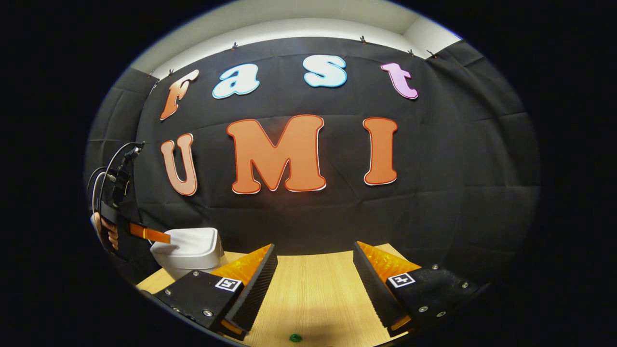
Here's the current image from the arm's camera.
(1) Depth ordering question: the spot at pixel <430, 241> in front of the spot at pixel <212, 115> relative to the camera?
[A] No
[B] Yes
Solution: A
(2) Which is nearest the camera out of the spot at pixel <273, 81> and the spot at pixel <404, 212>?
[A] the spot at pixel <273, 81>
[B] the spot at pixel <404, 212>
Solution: A
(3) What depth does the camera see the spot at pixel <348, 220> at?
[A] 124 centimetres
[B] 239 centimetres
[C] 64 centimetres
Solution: C
